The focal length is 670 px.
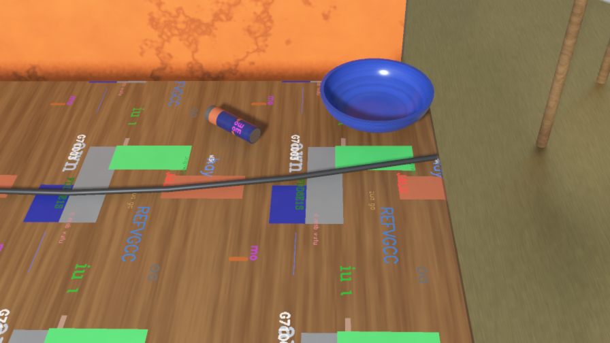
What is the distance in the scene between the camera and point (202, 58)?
0.903 metres

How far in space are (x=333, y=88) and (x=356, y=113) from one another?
0.031 meters

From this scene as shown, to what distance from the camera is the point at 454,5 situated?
7.627 feet

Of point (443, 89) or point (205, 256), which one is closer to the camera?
point (205, 256)

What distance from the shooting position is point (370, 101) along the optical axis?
573 mm

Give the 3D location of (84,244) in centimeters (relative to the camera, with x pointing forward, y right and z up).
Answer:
(46.2, -15.2, -5.0)

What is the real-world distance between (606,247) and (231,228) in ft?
4.105

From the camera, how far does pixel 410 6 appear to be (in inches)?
91.62

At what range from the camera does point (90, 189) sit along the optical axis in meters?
0.497

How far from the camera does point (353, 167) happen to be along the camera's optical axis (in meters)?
0.510

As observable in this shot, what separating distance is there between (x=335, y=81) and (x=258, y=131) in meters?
0.086

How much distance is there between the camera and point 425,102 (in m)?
0.552

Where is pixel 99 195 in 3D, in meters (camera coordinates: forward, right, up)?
(0.499, -0.152, -0.018)

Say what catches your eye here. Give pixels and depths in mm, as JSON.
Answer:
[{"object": "battery", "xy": [233, 124], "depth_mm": 540}, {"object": "bowl", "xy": [376, 94], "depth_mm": 581}]

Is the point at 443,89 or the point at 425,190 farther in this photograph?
the point at 443,89

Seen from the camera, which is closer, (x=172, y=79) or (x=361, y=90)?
(x=361, y=90)

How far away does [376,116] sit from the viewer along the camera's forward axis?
55.8 centimetres

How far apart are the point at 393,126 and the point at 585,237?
3.781ft
